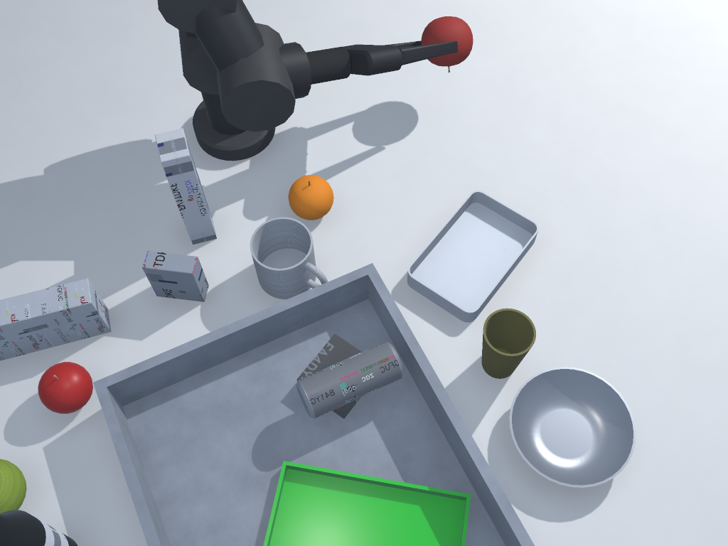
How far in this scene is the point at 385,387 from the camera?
106.5cm

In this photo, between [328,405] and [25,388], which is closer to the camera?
[328,405]

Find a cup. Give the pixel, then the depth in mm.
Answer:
(506,339), 1068 mm

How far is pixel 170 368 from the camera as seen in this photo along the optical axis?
103.1 cm

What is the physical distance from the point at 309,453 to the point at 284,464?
0.133 feet

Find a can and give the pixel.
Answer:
(350,379)

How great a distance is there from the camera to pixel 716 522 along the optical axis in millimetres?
974

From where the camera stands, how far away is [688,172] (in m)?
1.243

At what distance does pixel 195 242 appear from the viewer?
1.183 m

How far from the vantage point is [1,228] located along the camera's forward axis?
120.5cm

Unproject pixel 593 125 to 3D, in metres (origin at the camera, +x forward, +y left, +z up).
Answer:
(1.293, -0.382, 0.246)

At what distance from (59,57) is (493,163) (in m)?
0.790

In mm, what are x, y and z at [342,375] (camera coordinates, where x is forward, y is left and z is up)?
(989, 28, -131)

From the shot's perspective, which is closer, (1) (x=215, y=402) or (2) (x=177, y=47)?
(1) (x=215, y=402)

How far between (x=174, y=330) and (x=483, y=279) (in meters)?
0.455

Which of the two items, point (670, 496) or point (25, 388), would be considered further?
point (25, 388)

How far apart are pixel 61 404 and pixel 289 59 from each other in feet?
1.811

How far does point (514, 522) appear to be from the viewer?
0.904 metres

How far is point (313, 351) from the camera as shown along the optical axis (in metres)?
1.092
